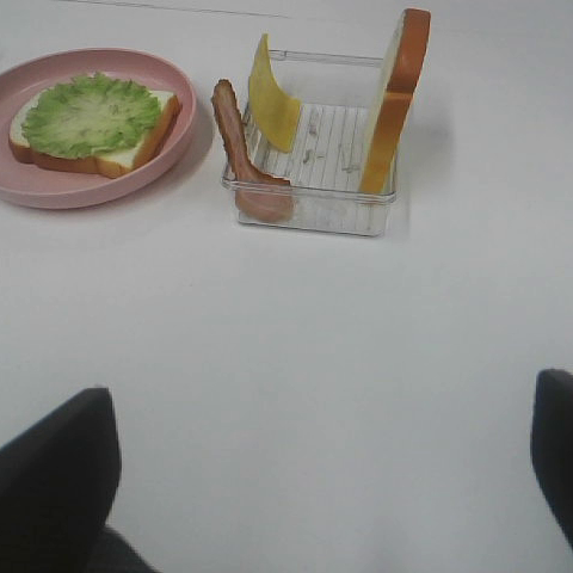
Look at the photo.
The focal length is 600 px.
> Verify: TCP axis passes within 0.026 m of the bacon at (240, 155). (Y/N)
N
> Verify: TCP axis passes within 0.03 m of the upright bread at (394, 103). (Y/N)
N
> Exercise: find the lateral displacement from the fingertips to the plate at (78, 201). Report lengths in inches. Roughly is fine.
Left by 7 in
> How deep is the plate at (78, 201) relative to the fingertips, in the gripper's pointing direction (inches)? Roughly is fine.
14 in
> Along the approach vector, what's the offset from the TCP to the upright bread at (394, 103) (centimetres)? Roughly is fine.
34 cm
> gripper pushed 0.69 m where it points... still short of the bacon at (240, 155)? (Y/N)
N
